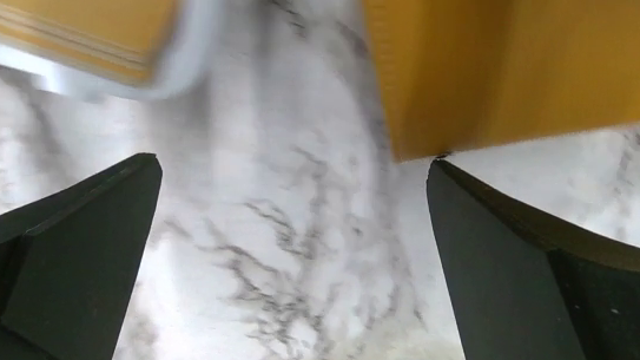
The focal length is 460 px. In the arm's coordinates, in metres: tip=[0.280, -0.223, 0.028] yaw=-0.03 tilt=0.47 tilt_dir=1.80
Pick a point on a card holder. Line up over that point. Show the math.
Card holder: at (497, 50)
Going straight down, the gripper lands at: (296, 149)
Error right in the picture ≈ 0.056 m
Error up in the picture ≈ 0.045 m
Picture right, in the arm's axes = (cos(yaw), sin(yaw)) = (cos(-0.03), sin(-0.03)) = (1.000, -0.030)
Picture up, in the arm's axes = (-sin(yaw), cos(yaw)) = (0.030, 1.000)
Move = error right · picture right + error up · picture up = 0.056 · (1.000, -0.030) + 0.045 · (0.030, 1.000) = (0.057, 0.043) m
Target = tip + move = (0.280, -0.223) + (0.057, 0.043) = (0.337, -0.180) m
Length of the move = √(0.057² + 0.043²) = 0.071 m
Already lined up (within 0.02 m)? 0.071 ≥ 0.02, so no
